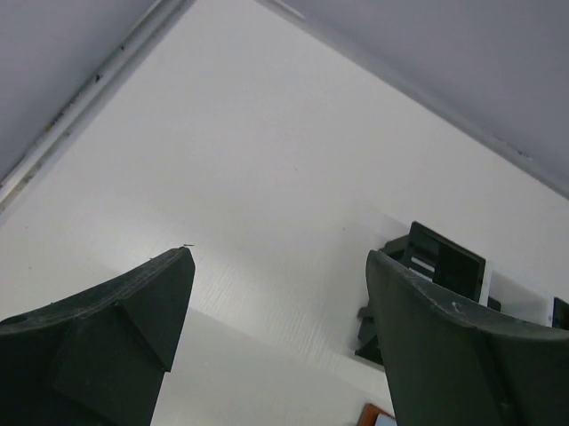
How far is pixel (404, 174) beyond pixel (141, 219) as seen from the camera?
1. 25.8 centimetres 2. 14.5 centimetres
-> 2
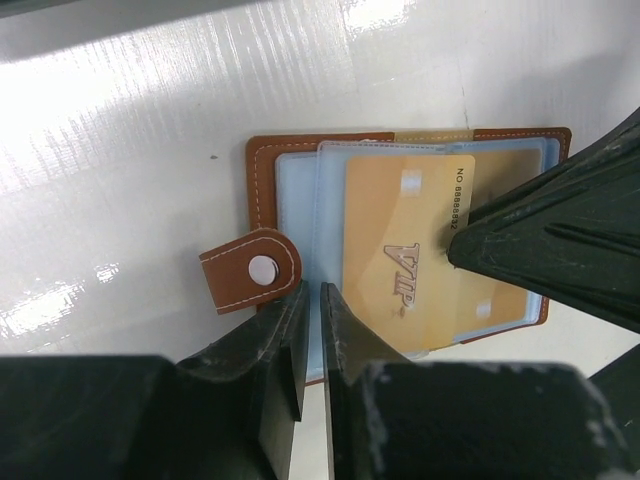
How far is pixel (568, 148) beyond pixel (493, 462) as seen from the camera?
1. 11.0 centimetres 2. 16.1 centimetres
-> 2
